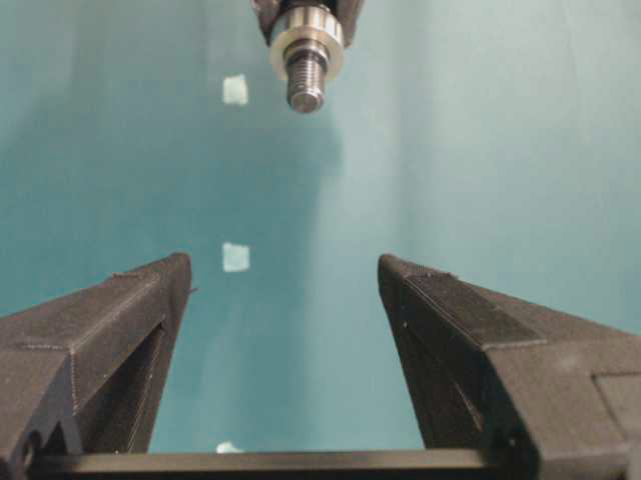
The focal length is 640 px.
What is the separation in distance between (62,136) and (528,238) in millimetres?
218

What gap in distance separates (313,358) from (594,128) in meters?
0.189

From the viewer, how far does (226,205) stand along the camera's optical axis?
0.282 metres

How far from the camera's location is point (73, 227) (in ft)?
0.882

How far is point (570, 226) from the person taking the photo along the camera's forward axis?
304 mm

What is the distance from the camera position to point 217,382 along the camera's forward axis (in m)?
0.258

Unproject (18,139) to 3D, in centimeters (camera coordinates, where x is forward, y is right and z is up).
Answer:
(28.1, -12.8, 4.3)

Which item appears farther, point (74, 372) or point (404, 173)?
point (404, 173)

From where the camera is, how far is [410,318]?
0.120m

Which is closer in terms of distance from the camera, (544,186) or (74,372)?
(74,372)

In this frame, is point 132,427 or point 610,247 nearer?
point 132,427

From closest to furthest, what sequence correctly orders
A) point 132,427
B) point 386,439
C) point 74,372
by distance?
point 74,372, point 132,427, point 386,439

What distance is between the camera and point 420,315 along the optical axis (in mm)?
112

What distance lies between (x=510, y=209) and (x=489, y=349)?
23.8 centimetres

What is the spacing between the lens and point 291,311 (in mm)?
271

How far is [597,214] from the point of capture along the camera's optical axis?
1.010 feet

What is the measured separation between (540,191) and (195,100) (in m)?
0.171

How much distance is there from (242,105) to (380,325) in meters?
0.120

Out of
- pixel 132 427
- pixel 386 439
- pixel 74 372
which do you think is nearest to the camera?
pixel 74 372

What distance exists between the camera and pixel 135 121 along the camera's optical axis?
28.9 cm

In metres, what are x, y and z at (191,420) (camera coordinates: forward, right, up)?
(0.252, -0.046, -0.073)

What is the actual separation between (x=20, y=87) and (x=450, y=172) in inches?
8.01

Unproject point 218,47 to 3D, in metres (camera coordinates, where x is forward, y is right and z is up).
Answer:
(0.307, -0.043, 0.091)
